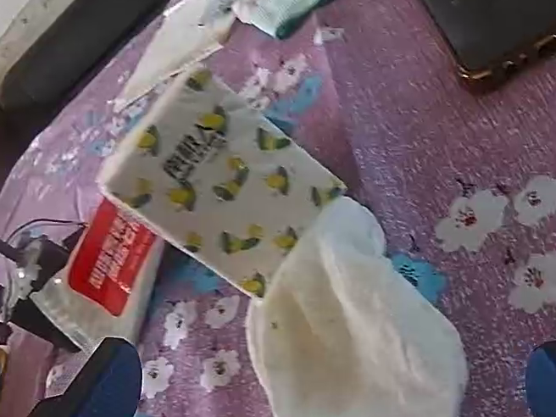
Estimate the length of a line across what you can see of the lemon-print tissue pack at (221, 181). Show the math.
Physical size: about 5.3 cm
Endpoints: (172, 243), (271, 120)
Apparent size = sqrt((271 - 172)^2 + (243 - 120)^2) = 158 px
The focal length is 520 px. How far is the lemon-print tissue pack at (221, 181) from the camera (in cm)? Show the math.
Distance = focal length * physical size / apparent size = 520 * 5.3 / 158 = 17.4 cm
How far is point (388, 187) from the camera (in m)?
0.20
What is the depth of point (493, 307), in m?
0.15
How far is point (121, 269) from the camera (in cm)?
25.5
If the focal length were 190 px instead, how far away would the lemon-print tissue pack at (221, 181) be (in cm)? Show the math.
Distance = focal length * physical size / apparent size = 190 * 5.3 / 158 = 6.4 cm
